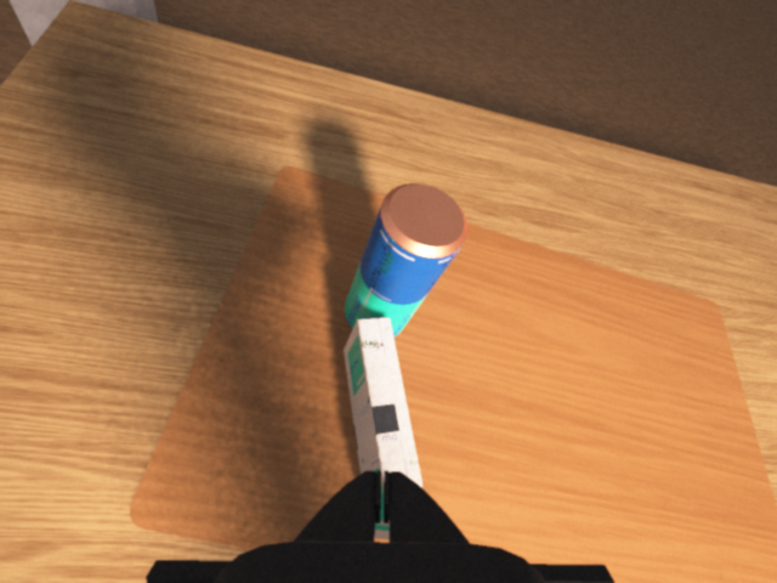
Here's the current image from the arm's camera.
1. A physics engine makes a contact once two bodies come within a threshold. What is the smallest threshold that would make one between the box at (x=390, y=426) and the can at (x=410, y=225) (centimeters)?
0.5 cm
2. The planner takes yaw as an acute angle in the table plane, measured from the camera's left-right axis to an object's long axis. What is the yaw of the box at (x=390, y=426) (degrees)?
79°
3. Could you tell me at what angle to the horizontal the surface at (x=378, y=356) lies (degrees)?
0°
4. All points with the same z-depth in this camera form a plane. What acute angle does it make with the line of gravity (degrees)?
58°
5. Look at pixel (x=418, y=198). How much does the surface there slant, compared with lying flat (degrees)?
0°
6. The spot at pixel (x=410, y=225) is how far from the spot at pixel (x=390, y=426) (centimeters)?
11.9 cm
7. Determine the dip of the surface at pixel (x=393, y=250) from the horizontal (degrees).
90°
